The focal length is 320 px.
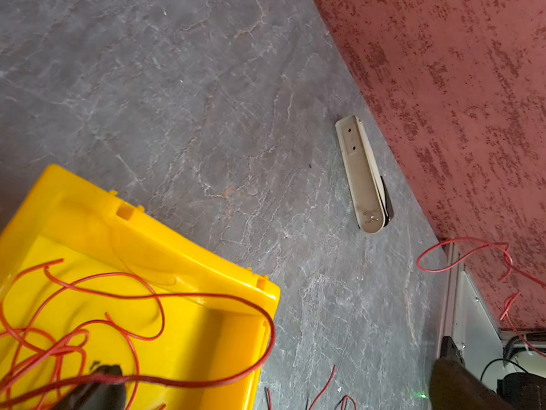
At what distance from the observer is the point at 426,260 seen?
1.900ft

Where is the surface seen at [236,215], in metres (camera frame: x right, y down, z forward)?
(-0.033, 0.009, 0.301)

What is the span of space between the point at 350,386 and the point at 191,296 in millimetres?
226

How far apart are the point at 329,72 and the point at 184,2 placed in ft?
0.798

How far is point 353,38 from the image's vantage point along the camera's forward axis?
557mm

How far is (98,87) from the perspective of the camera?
23.6 centimetres

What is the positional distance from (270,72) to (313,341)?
0.941 feet

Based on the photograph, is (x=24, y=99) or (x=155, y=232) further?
(x=24, y=99)

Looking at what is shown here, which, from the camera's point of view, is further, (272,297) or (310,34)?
(310,34)

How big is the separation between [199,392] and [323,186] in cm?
25.6

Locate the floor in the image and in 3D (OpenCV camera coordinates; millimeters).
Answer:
[119, 58], at (-120, -108, 253)

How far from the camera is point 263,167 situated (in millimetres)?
340

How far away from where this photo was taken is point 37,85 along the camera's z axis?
20.9 cm

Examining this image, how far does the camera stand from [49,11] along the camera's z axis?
8.83 inches

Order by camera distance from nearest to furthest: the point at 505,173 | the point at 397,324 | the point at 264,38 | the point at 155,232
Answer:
the point at 155,232, the point at 264,38, the point at 397,324, the point at 505,173

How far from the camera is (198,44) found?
0.314m

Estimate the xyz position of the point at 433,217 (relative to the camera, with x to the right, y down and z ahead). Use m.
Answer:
(0.342, 0.025, 0.684)

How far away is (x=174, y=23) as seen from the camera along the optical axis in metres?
0.300
